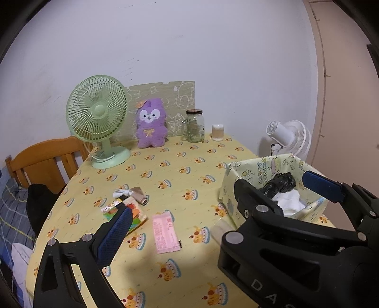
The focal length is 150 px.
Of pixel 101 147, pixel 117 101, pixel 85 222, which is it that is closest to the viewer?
pixel 85 222

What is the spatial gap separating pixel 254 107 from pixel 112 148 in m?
0.795

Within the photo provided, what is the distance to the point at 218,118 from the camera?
749 mm

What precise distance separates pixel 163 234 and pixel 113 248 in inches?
7.16

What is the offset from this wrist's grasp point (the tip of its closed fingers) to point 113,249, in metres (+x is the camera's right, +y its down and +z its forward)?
(-0.047, 0.016, -0.061)

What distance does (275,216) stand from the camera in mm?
62

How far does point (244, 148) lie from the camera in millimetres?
593

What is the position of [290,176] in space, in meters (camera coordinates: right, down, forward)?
(0.222, 0.024, 0.270)

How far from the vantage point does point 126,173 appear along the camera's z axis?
0.442 meters

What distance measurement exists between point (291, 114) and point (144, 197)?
108.9cm

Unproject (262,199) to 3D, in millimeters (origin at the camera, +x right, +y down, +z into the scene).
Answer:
(43, 21, 81)

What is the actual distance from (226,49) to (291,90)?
1.839ft

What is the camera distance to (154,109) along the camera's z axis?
1.938 ft

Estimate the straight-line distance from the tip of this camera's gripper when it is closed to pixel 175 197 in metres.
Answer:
0.215

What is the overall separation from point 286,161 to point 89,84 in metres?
0.585

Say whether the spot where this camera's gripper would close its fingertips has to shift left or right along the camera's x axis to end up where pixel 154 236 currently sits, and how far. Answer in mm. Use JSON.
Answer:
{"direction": "left", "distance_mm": 69}

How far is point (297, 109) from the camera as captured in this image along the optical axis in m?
0.828

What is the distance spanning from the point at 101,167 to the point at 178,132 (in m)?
0.417

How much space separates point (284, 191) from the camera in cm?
26.9

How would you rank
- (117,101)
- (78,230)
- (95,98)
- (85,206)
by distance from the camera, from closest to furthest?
(78,230), (85,206), (95,98), (117,101)

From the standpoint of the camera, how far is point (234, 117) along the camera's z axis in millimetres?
766

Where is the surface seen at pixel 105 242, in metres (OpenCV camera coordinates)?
(-0.048, 0.043, 0.063)

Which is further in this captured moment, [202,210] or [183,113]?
[183,113]

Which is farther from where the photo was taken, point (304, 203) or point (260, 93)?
point (260, 93)

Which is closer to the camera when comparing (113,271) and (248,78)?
(113,271)

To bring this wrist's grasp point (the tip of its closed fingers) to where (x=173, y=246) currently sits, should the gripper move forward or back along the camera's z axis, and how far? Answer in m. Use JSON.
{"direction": "forward", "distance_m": 0.088}

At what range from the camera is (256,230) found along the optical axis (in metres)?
0.061
